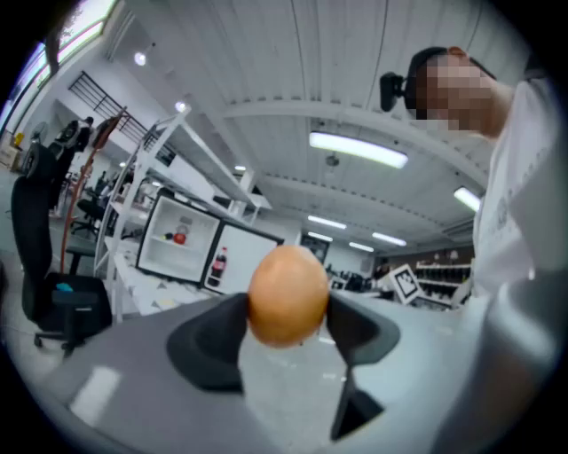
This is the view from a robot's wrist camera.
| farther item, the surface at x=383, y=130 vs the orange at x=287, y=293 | the surface at x=383, y=130 |
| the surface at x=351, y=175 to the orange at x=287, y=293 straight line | 2.71 m |
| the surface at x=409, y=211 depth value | 2.41 m |
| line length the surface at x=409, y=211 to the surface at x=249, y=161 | 3.72 m |
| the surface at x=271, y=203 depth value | 4.81 m |
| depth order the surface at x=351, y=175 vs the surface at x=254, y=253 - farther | the surface at x=351, y=175 |
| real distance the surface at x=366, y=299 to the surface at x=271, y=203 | 4.86 m |
